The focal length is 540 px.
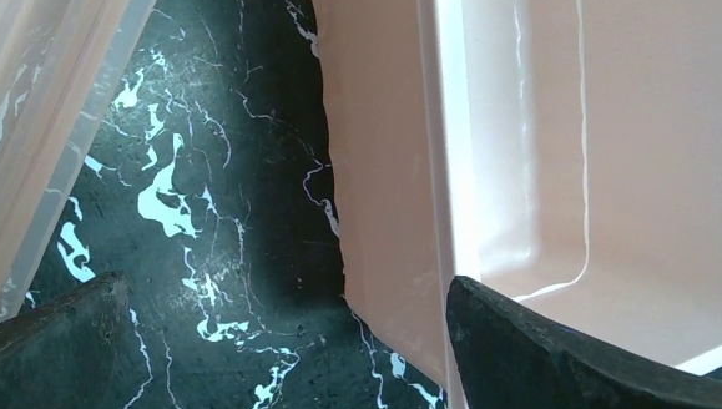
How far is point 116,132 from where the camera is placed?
0.887ft

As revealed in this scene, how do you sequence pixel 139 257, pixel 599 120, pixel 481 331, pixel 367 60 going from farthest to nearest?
pixel 599 120, pixel 139 257, pixel 367 60, pixel 481 331

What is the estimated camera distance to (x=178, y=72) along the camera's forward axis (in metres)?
0.28

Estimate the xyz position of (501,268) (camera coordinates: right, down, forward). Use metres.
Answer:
(0.101, 0.047, 0.407)

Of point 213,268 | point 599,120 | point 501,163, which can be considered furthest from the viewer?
point 501,163

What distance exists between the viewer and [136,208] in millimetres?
279

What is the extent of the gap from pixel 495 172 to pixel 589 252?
83mm

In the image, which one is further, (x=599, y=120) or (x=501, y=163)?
(x=501, y=163)

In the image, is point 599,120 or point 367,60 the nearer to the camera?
point 367,60

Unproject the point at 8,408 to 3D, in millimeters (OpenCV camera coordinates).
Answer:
(-58, 33, 80)

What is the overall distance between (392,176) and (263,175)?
0.307 feet

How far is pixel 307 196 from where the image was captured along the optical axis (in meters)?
0.33

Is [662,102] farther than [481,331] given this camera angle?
Yes

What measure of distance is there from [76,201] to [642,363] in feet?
0.85

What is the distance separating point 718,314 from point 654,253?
0.05 meters

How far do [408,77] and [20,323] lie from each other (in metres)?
0.17

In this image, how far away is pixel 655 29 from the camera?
0.33 metres

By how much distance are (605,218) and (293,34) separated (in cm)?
23.8

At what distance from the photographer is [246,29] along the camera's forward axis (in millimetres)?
301

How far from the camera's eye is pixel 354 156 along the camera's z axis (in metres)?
0.29

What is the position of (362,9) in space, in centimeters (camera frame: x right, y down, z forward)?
(0.0, -8.9, 25.0)

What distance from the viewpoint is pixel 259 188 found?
0.31 metres

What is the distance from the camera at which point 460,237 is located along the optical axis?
20.4cm
